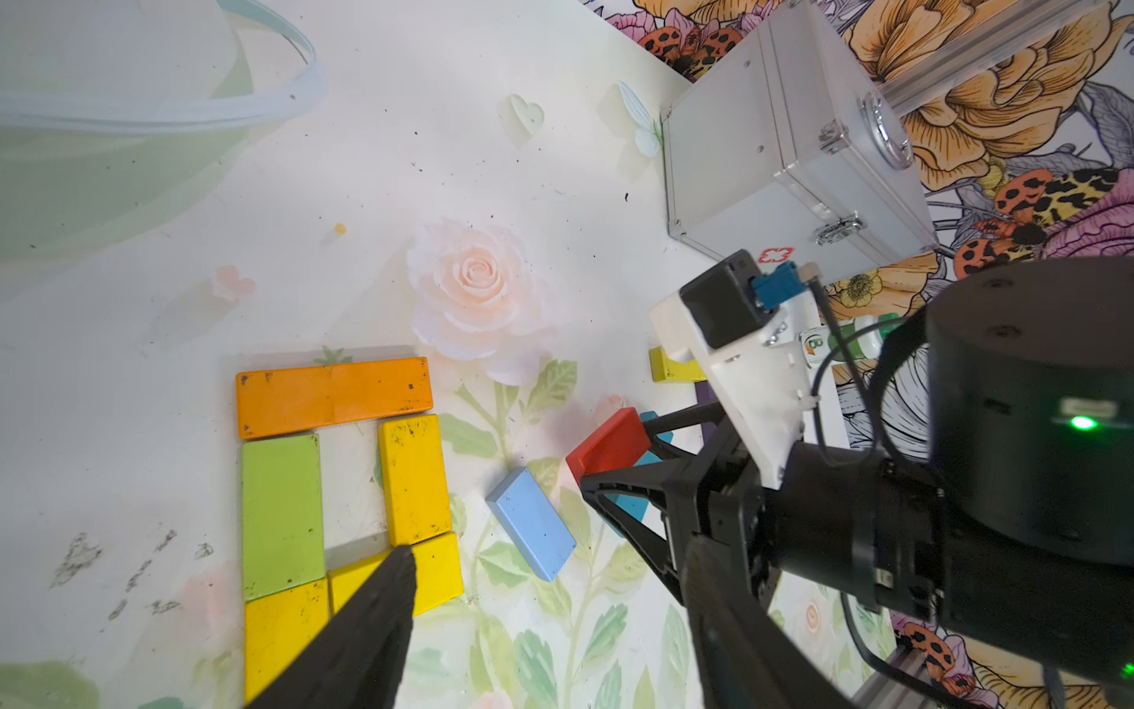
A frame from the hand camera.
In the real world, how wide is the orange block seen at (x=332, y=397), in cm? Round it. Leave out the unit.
3

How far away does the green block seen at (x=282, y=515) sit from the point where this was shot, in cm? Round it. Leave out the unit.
18

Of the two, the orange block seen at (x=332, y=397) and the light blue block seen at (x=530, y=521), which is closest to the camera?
orange block

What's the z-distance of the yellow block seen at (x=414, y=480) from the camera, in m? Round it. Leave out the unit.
0.21

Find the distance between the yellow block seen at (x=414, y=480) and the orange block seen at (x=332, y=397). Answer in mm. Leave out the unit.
57

